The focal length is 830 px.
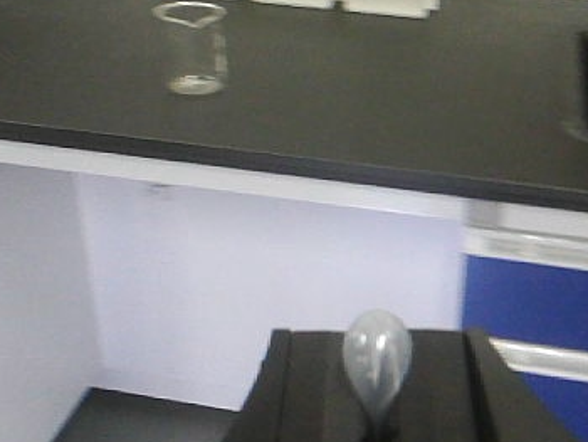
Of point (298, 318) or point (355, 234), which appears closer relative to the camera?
point (355, 234)

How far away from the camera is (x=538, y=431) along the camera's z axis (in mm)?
91

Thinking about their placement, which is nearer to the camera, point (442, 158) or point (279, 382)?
point (279, 382)

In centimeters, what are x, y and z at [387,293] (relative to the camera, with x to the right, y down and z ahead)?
(14.7, 11.5, 131.1)

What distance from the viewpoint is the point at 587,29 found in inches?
48.29

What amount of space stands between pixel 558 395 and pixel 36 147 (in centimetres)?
63.9

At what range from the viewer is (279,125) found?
3.035 ft

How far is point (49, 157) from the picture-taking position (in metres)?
0.94

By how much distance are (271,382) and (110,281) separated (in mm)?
1390

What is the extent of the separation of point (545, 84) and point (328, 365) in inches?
38.93

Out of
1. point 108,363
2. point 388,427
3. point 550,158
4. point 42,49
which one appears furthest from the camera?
point 108,363

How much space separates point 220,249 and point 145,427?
37.8 centimetres

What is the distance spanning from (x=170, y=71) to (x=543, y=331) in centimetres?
55.5

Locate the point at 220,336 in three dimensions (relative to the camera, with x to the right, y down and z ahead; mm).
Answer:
(-123, 197, 1450)

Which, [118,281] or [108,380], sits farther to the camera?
[108,380]

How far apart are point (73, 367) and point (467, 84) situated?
841mm

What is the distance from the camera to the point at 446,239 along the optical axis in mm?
1243

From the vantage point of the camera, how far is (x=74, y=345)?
145.9cm

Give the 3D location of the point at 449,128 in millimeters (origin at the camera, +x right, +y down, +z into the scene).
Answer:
(174, -104, 916)

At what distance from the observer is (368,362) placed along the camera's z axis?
4.20 inches

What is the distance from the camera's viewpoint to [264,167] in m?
0.87

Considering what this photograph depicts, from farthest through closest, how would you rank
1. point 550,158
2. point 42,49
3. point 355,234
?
point 355,234 > point 42,49 > point 550,158

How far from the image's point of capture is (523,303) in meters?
0.88
